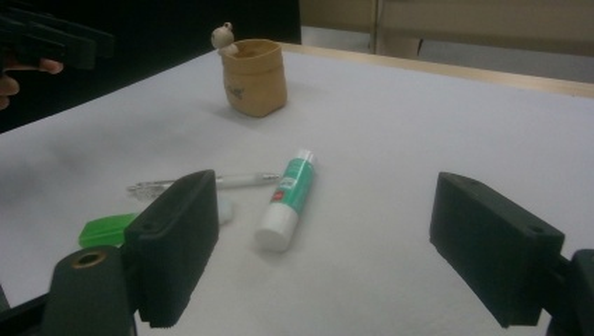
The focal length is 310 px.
**Question:** how wide is the teal-and-white glue stick, more than 5 centimeters? (Y/N)
**Answer:** N

